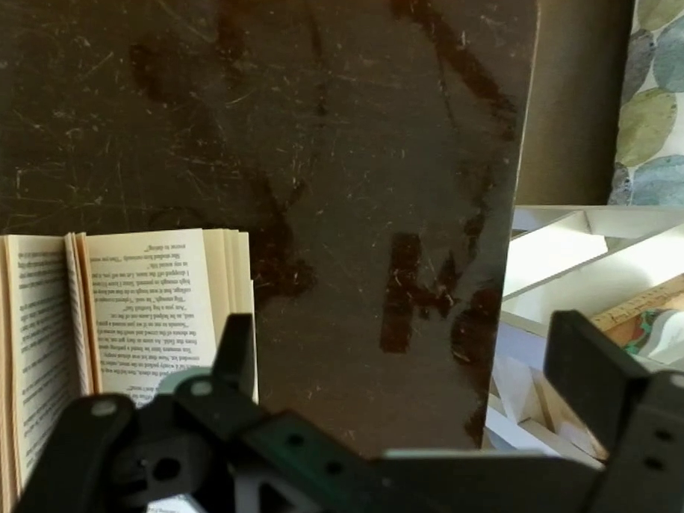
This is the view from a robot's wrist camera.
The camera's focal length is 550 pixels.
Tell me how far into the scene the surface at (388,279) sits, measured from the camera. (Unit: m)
It's 0.383 m away.

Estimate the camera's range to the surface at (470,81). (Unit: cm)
It's roughly 39.1 cm from the lens.

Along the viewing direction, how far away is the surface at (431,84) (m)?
Close to 0.385 m.

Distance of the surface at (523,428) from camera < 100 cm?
yep

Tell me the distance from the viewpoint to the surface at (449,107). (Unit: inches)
Estimated at 15.3 in.

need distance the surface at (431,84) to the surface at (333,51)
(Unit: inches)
Best guess: 2.8 in.

